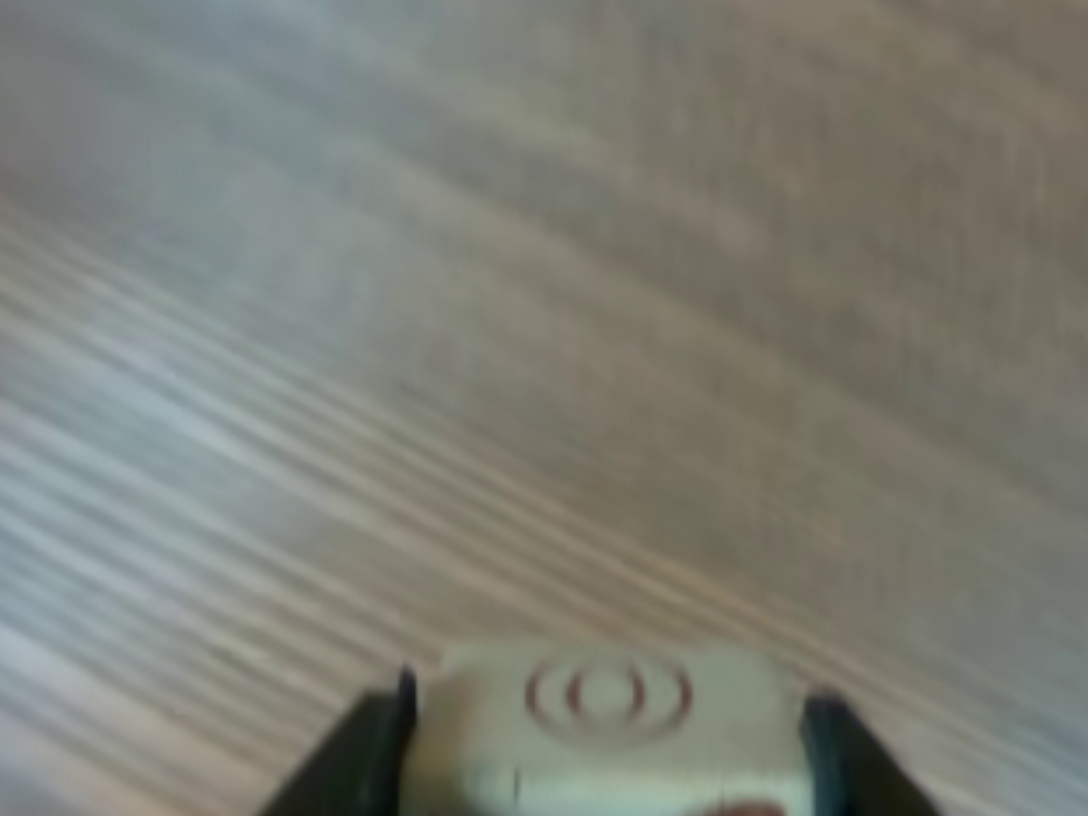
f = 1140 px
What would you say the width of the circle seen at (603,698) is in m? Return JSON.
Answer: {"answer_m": 0.012}
